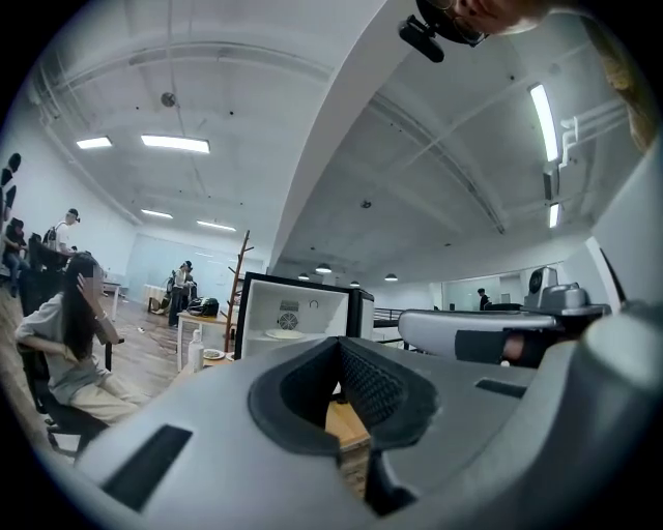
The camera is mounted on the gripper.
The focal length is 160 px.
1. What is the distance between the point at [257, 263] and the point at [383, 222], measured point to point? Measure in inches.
Roughly 160.9in.
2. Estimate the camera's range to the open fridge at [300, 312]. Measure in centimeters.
70.8cm or so.
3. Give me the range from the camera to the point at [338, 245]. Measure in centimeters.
Close to 515.9cm.
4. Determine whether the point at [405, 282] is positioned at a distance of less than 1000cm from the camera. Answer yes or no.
yes
